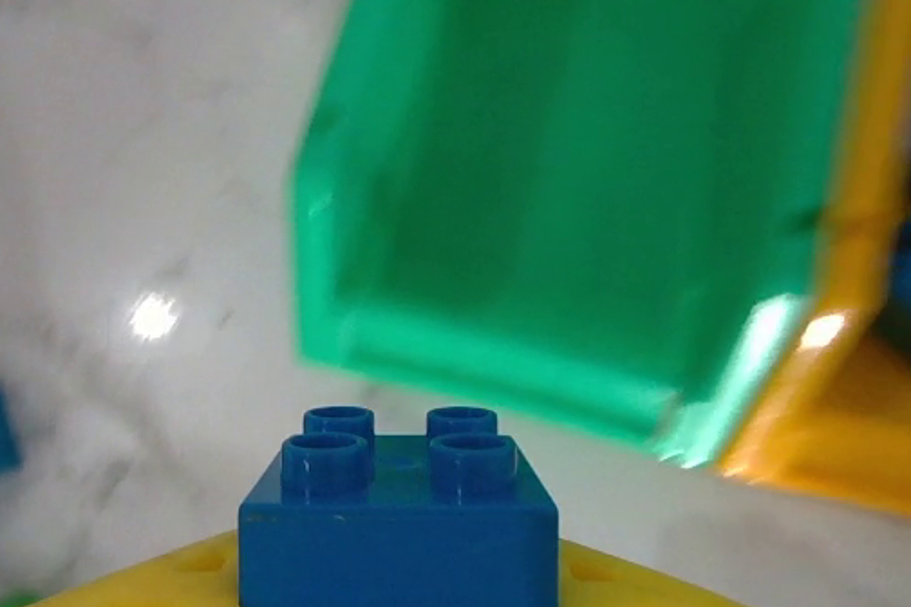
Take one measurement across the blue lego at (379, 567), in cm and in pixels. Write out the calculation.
Real span ≈ 3.1 cm
Edges: (239, 567), (557, 567)
Span in pixels = 557 - 239 = 318 px
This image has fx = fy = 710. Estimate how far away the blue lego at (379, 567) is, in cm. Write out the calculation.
Depth = focal length * real span / span in pixels = 710 * 3.1 / 318 = 6.9 cm
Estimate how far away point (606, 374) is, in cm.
18.6
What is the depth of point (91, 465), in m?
0.245
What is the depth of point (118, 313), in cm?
25.4
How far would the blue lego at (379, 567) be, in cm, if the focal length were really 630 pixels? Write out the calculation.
Depth = focal length * real span / span in pixels = 630 * 3.1 / 318 = 6.1 cm
